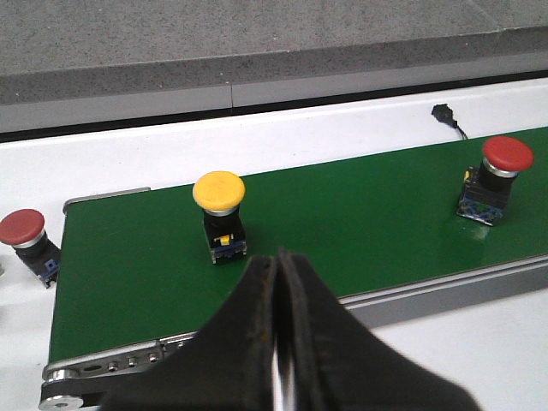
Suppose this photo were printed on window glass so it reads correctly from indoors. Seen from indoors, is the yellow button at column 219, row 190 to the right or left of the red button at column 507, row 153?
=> left
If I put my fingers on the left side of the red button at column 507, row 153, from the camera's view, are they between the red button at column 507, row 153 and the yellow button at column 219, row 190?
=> yes
